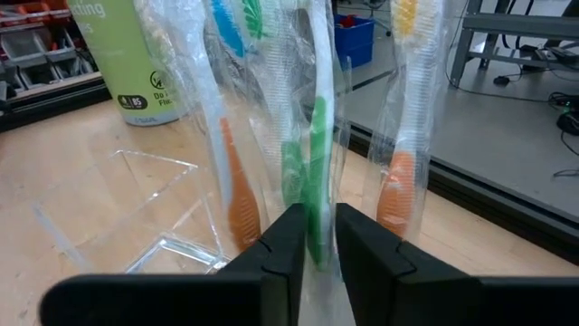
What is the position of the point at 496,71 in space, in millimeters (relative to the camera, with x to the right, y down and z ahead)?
(1824, -826, 2572)

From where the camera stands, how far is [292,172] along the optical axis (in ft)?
0.331

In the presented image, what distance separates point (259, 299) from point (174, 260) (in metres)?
0.194

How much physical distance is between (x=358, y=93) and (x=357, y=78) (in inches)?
13.43

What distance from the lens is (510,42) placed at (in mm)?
2332

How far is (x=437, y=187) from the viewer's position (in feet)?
0.766

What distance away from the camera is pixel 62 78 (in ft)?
5.472

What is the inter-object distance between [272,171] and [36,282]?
0.683 feet

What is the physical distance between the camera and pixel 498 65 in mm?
2659

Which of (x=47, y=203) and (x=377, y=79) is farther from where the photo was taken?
(x=377, y=79)

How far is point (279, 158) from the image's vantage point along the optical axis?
0.102m

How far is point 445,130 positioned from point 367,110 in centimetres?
55.5

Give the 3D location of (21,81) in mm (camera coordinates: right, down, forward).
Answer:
(-1460, -449, 1568)

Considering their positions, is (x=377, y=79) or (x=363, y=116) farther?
(x=377, y=79)

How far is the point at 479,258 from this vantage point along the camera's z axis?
0.610ft

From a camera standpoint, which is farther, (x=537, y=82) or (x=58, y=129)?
(x=537, y=82)

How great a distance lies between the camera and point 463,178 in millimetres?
223

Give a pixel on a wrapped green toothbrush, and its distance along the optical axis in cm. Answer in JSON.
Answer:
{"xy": [317, 136], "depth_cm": 9.7}
